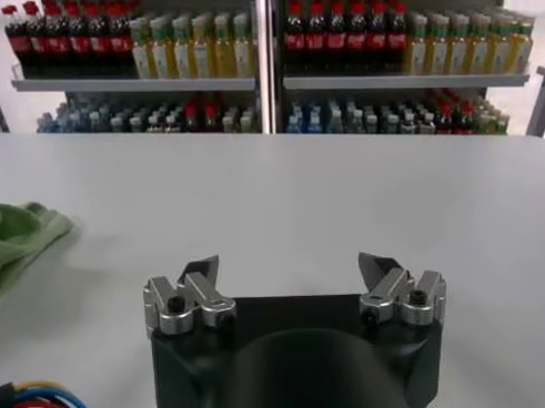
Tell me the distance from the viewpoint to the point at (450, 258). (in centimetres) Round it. Around 31 centimetres.
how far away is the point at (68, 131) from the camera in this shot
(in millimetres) The depth is 1411 millimetres.
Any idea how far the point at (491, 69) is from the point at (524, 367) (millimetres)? About 1275 millimetres, straight-line.
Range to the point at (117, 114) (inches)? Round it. About 57 inches.
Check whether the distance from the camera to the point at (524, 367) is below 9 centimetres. no
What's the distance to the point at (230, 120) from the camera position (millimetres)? Estimated at 1368 millimetres.
